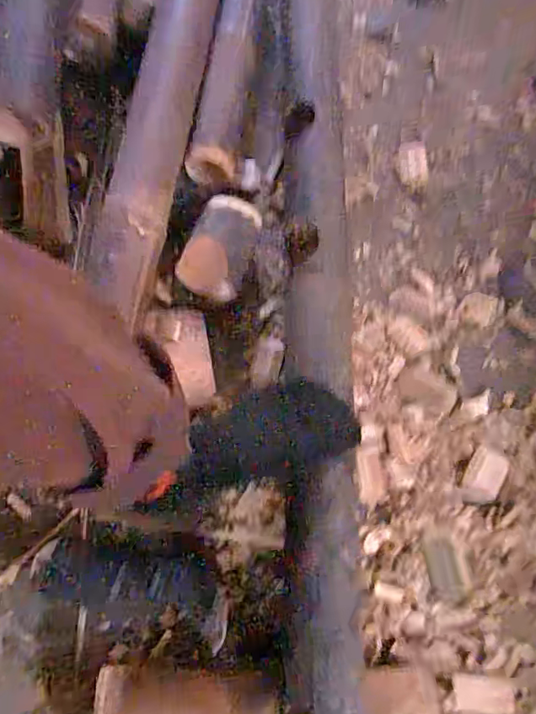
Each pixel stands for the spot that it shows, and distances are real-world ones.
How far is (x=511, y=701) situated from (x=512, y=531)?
0.157 m

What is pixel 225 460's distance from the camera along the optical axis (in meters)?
0.555

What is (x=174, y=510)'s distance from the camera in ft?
1.812

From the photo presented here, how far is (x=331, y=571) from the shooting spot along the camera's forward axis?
537 millimetres

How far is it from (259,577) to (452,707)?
215mm

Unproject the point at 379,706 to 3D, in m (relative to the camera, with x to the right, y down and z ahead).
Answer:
(0.104, 0.327, 0.499)

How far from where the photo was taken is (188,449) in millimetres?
554

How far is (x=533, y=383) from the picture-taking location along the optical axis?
1.969 feet

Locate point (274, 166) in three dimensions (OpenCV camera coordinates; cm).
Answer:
(0.8, -23.3, 65.1)

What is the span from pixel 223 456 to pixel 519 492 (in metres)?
0.319

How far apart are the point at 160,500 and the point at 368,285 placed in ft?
1.092

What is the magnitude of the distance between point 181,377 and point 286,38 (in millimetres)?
430

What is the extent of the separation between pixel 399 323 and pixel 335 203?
0.164m

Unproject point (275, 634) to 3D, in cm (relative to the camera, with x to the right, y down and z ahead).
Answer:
(0.7, 27.3, 52.4)

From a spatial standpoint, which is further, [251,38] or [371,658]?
[251,38]

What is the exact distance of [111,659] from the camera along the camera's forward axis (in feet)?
1.690

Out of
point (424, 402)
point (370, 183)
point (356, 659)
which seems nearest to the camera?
point (356, 659)

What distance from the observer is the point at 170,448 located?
0.553 meters

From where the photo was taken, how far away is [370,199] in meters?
0.650

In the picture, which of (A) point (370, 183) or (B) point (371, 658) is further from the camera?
(A) point (370, 183)

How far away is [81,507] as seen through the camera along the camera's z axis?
0.541 metres

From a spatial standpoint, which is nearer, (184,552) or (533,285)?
(184,552)

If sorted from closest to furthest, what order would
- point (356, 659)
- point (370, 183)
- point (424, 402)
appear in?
point (356, 659)
point (424, 402)
point (370, 183)
